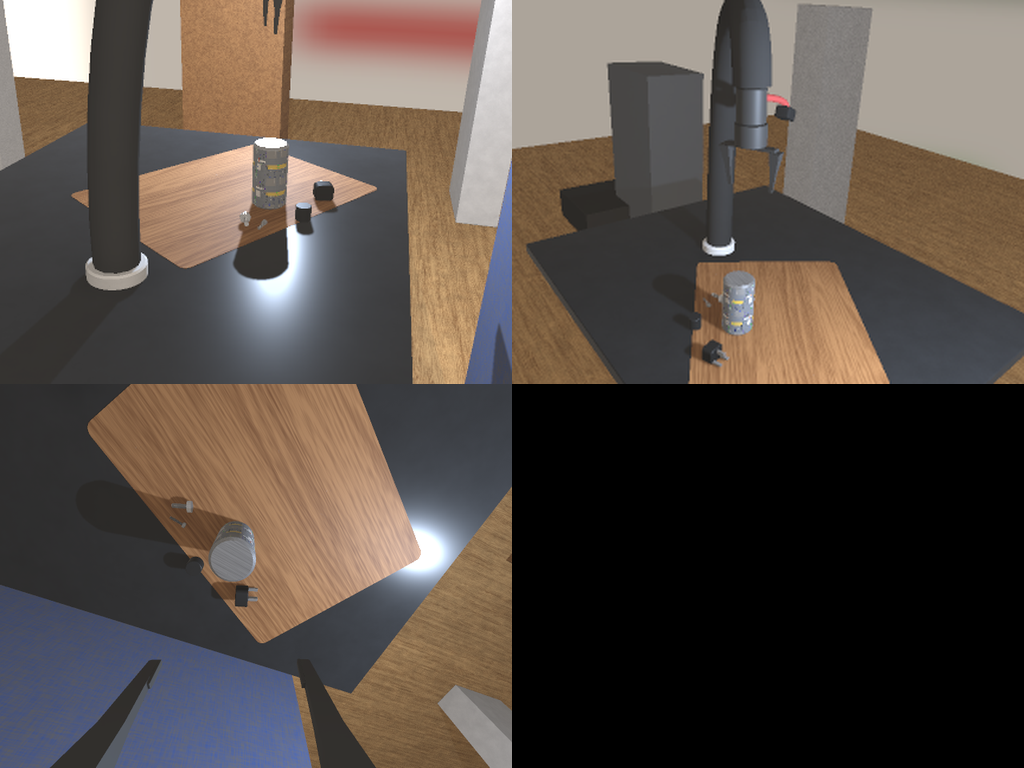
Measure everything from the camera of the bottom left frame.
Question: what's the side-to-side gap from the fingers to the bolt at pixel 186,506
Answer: Left: 98 mm

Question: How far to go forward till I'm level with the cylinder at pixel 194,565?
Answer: About 292 mm

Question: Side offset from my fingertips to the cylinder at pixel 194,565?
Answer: Left: 93 mm

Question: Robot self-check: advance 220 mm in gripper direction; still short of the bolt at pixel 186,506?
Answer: Yep

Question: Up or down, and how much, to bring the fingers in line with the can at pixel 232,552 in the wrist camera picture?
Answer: Up: 3 mm

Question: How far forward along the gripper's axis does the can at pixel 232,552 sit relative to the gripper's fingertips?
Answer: About 200 mm

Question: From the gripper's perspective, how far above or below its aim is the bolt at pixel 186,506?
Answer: Up: 50 mm

